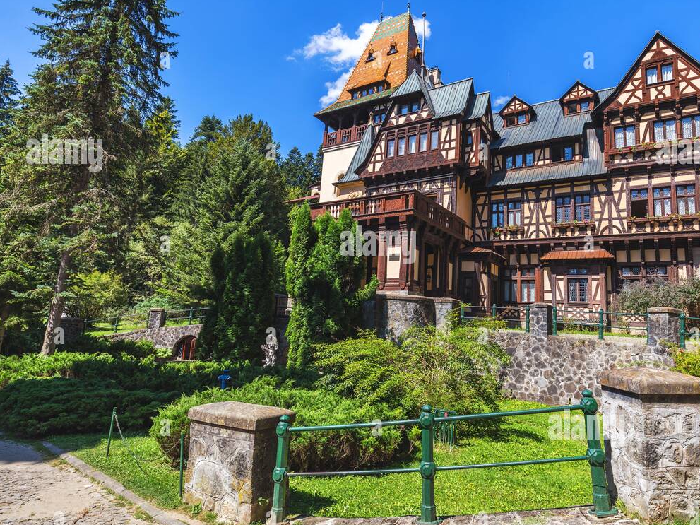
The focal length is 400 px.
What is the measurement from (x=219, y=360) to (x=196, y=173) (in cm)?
2284

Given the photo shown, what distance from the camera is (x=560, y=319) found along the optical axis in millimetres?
17312

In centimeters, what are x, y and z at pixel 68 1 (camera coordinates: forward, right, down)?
(1956, -1251, -1167)

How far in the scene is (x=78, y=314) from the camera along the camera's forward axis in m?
26.0

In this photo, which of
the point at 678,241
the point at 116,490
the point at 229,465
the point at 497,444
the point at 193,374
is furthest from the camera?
the point at 678,241

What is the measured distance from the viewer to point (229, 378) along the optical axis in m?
10.4

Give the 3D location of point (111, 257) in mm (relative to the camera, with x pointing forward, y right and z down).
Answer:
(25774, -14396, -238)

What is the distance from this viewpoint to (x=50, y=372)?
13.7 metres

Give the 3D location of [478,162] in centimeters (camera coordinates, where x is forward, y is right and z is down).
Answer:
(2233, 724, -557)

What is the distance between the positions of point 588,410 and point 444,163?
1983 centimetres

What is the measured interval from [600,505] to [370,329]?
12141 mm

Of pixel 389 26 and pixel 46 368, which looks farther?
pixel 389 26

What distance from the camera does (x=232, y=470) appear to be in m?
4.58

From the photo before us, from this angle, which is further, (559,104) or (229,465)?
(559,104)

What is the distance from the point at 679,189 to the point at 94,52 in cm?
2807

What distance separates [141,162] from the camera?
2154 centimetres

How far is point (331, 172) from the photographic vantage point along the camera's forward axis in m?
30.3

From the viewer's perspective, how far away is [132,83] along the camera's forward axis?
19.9 meters

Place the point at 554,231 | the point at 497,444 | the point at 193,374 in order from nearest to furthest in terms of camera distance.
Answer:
1. the point at 497,444
2. the point at 193,374
3. the point at 554,231

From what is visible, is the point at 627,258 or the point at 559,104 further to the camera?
the point at 559,104

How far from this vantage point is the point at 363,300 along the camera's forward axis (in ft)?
53.1

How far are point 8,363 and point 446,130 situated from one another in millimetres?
21877

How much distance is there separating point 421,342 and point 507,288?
13.8m
